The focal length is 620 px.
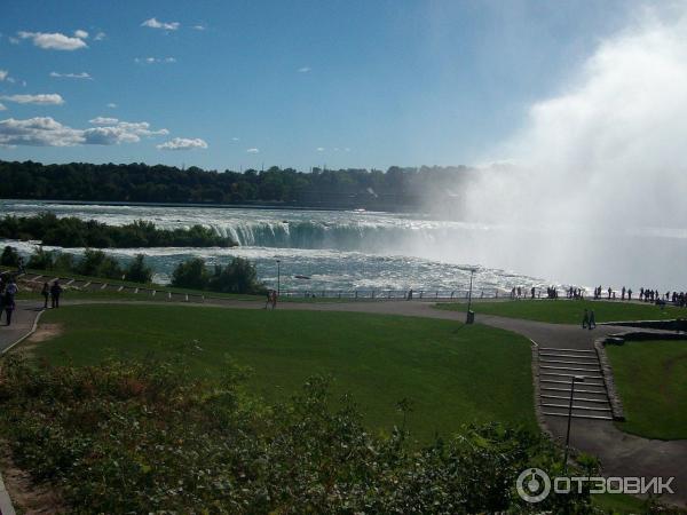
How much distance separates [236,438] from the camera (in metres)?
9.87

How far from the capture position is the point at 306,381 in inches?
679

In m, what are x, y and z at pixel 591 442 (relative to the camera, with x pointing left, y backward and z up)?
(-7.41, -18.47, -5.52)

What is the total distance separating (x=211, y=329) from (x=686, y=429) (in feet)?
53.1

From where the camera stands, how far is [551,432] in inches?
747

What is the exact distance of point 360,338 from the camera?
2439 cm

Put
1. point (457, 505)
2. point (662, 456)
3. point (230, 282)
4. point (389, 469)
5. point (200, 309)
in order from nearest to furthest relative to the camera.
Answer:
point (457, 505), point (389, 469), point (662, 456), point (200, 309), point (230, 282)

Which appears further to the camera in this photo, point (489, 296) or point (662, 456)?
point (489, 296)

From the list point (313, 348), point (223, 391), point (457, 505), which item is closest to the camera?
point (457, 505)

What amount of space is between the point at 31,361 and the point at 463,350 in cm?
1558

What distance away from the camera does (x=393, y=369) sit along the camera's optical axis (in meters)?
21.2

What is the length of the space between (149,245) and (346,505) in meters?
68.2

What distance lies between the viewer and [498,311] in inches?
1303

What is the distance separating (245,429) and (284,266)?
53.7 m

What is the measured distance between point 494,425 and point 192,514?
4232mm

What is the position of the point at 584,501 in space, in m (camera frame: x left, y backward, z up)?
(-2.69, -6.89, -2.73)

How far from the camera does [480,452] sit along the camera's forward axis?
7.79 meters

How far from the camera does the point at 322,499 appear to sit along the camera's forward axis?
280 inches

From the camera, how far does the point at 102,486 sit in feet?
24.2

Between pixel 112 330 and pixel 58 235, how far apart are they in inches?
1942

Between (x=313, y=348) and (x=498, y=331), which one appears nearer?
(x=313, y=348)

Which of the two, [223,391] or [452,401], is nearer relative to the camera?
[223,391]

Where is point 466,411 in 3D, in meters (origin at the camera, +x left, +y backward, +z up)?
(-3.70, -18.59, -4.63)
